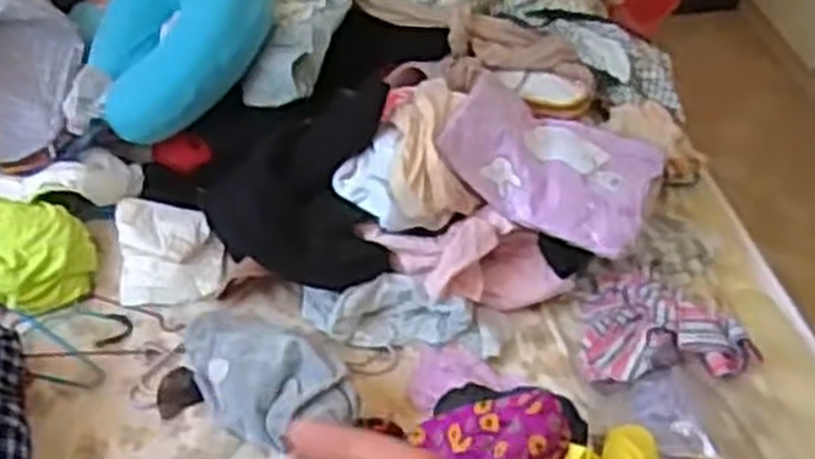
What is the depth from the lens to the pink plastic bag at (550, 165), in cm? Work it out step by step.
Edges: (445, 123), (648, 211)
True span across the view ≈ 25.7 cm
Span in pixels = √((648 - 445)² + (211 - 123)²) = 221 px
Focal length ≈ 970 px
Distance from the camera = focal length · true span / span in pixels = 970 · 25.7 / 221 = 112.8 cm
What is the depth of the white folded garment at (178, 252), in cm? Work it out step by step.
Edges: (119, 252), (226, 252)
True span across the view ≈ 13.2 cm
Span in pixels = 226 - 119 = 107 px
Distance from the camera = focal length · true span / span in pixels = 970 · 13.2 / 107 = 119.7 cm
